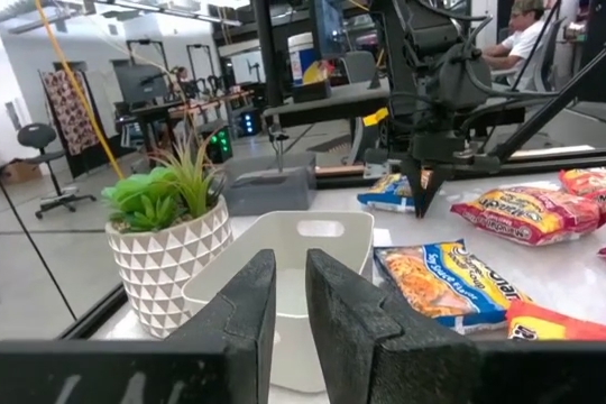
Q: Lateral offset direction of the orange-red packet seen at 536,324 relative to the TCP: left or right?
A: The orange-red packet seen at 536,324? right.
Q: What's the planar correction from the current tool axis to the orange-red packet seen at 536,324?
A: It's 8.1 in to the right and 5.1 in down in the gripper's frame.
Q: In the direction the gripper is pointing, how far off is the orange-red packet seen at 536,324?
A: Estimated 5.4 in.
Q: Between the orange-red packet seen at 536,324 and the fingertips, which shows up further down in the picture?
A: The orange-red packet seen at 536,324 is further down in the picture.
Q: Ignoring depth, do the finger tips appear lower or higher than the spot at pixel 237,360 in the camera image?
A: The finger tips are higher in the camera image.
